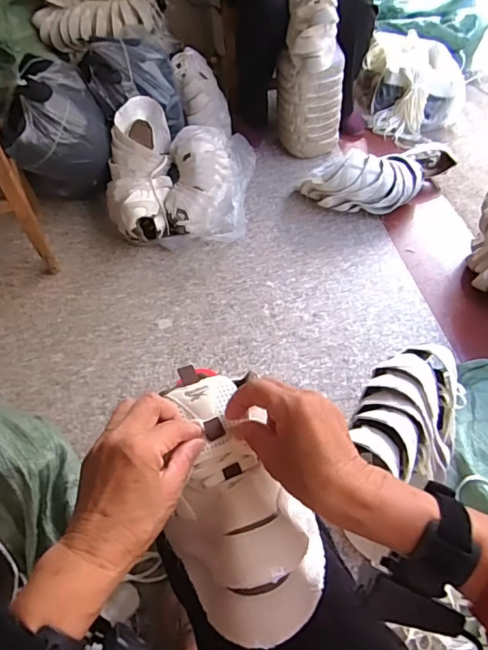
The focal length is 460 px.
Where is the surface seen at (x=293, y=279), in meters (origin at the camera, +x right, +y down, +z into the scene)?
(0.127, -0.117, 1.186)

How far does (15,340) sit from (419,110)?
1.46m

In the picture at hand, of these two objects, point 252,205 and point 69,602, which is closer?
point 69,602

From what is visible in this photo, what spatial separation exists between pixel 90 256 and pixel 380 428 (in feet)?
2.86

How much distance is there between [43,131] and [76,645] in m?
1.17

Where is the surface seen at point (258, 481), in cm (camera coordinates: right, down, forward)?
(1.2, 12.8, 38.1)

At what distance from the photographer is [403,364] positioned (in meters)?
0.87

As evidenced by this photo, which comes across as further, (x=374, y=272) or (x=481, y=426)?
(x=374, y=272)

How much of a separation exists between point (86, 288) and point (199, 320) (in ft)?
1.03

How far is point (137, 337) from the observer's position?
3.560 feet

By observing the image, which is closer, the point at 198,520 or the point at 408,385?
the point at 198,520

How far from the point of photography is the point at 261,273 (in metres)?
1.20

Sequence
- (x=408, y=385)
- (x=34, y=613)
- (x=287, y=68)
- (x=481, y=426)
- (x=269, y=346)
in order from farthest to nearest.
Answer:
(x=287, y=68), (x=269, y=346), (x=481, y=426), (x=408, y=385), (x=34, y=613)

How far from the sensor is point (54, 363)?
1048 mm

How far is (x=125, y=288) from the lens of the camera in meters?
1.18

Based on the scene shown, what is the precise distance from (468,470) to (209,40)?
1858mm

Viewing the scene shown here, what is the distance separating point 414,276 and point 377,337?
0.25 meters

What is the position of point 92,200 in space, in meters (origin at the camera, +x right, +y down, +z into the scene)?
(-0.460, -0.378, 1.405)

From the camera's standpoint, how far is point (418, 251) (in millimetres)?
1250

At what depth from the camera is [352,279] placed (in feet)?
3.87

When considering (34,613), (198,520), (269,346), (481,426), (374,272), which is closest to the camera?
(34,613)

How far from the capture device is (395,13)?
72.26 inches

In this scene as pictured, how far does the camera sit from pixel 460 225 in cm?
132.4
